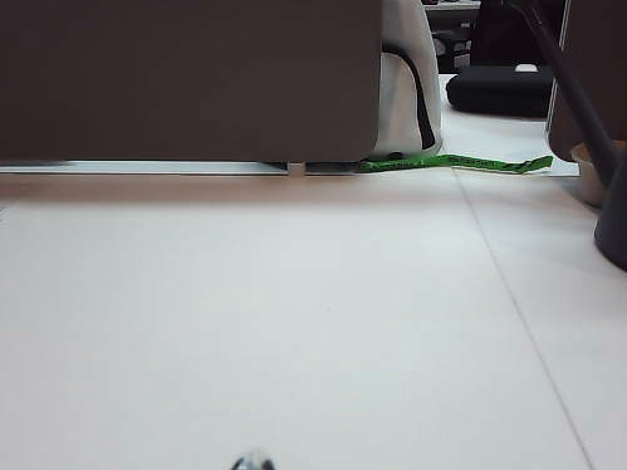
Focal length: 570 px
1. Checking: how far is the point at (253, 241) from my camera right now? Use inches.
Around 22 in.
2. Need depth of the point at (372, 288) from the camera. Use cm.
Around 47 cm.
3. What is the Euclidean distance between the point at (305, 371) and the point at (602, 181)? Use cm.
Around 38 cm.
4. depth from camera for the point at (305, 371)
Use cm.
Around 38 cm.
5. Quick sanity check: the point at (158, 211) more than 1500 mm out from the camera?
No.
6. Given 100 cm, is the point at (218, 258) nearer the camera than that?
Yes.
